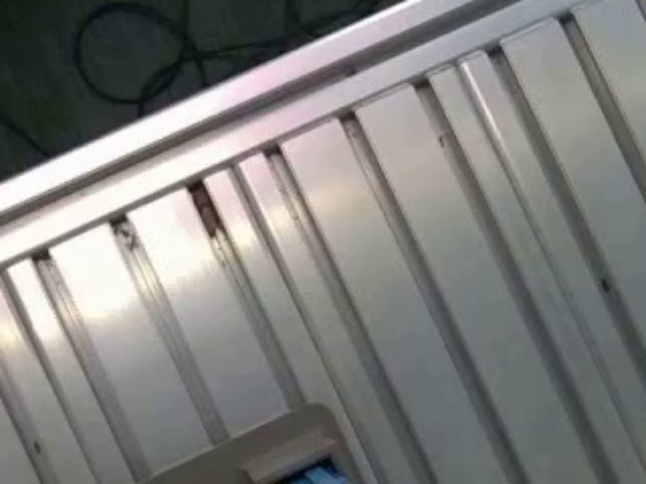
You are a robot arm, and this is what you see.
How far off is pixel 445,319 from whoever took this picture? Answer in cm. That's 40 centimetres.
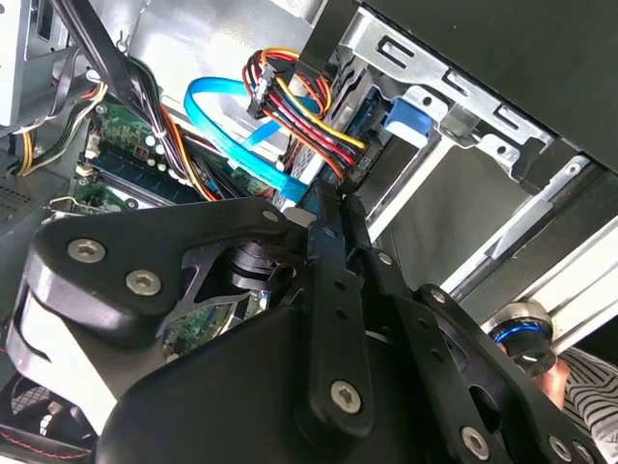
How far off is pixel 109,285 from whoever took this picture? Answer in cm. That's 7 centimetres.
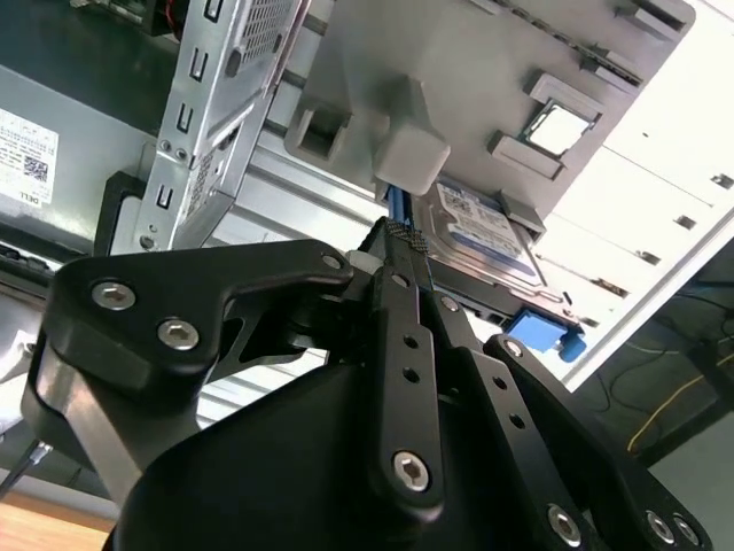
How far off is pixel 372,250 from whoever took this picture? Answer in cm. That's 16 centimetres.
